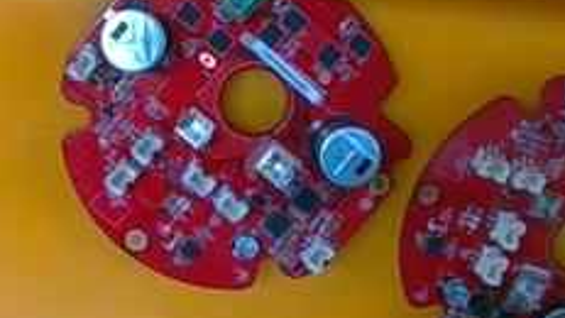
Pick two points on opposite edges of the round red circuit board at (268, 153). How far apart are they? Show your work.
True size ~ 9.1 cm
Endpoints: (103, 15), (358, 228)
Apparent size = sqrt((358 - 103)**2 + (228 - 15)**2) = 332 px
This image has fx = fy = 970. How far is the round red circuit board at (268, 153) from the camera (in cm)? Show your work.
Depth = focal length * true size / apparent size = 970 * 9.1 / 332 = 26.6 cm
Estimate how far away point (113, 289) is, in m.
0.285
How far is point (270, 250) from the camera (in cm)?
26.7
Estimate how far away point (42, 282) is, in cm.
28.4
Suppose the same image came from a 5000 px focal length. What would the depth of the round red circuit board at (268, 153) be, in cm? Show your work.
Depth = focal length * true size / apparent size = 5000 * 9.1 / 332 = 137.0 cm
